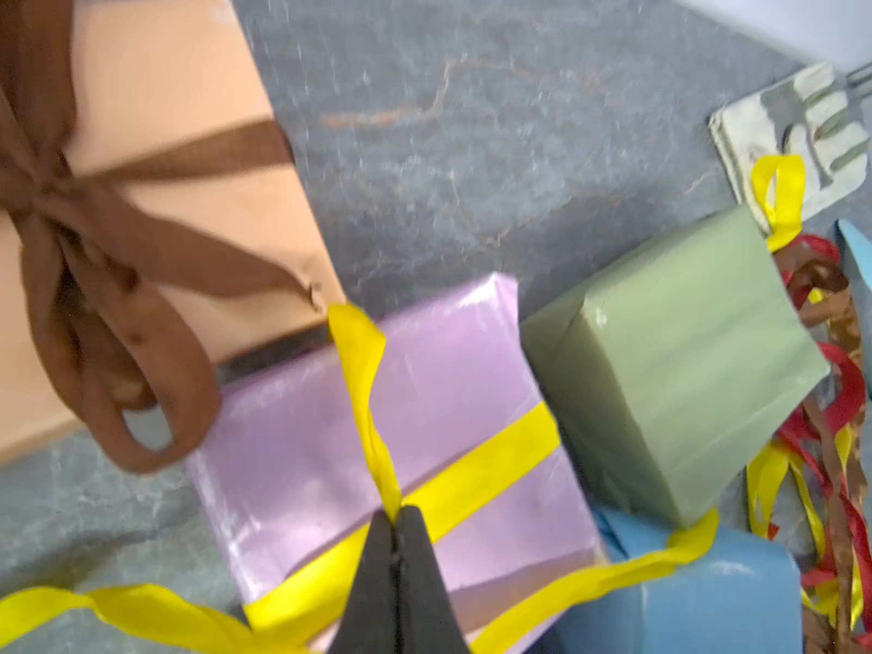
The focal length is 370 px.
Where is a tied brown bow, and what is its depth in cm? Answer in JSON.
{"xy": [123, 355], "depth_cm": 11.7}
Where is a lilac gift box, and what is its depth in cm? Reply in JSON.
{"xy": [283, 482], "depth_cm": 11.9}
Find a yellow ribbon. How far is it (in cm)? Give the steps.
Location: (784, 167)
Edges: (775, 155), (790, 241)
Size in the image = √((790 - 775)² + (241 - 155)²) = 87 px
True size ≈ 7.9 cm
Depth = focal length × true size / size in the image = 370 × 7.9 / 87 = 33.6 cm
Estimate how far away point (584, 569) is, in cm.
15.2
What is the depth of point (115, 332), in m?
0.12
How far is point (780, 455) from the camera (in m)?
0.32
